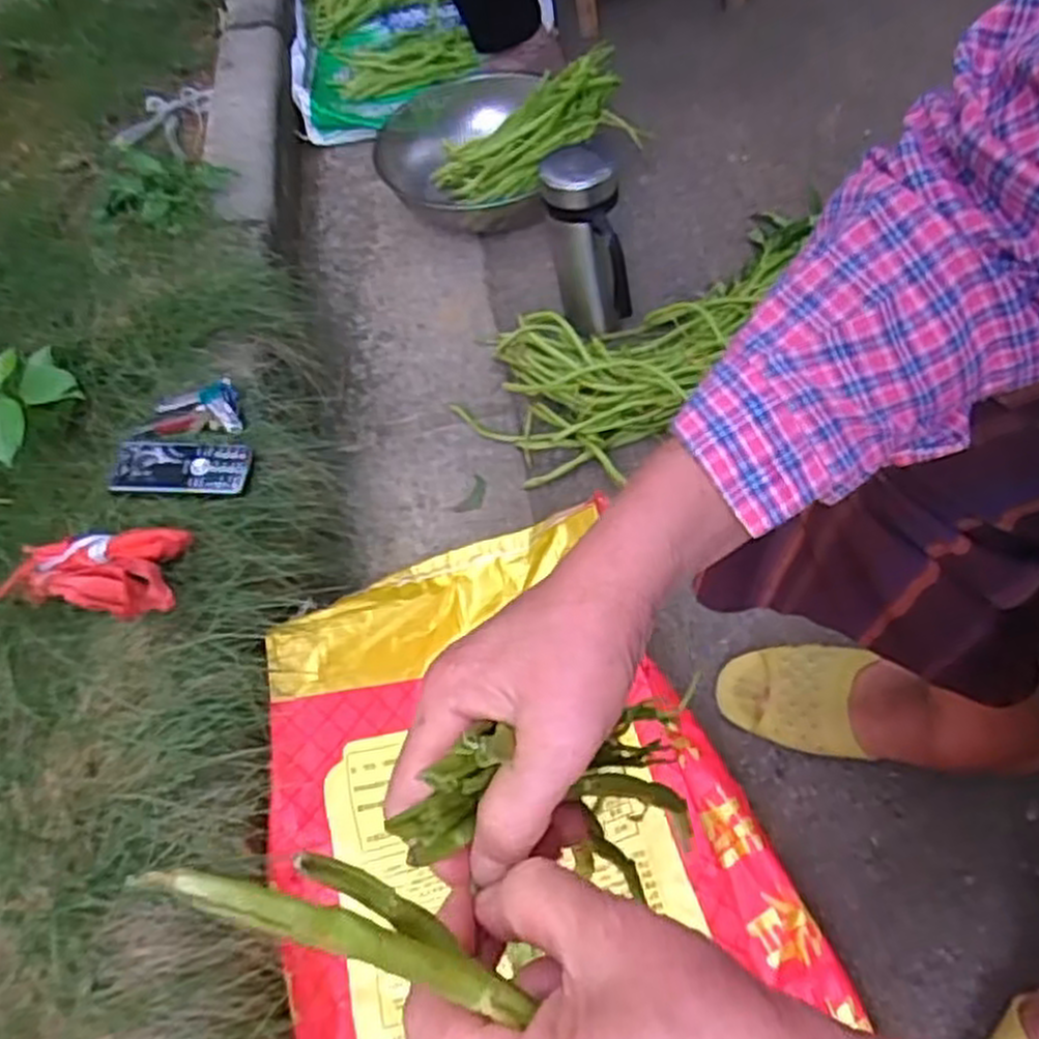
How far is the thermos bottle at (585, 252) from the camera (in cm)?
94.2
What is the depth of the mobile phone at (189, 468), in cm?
80.6
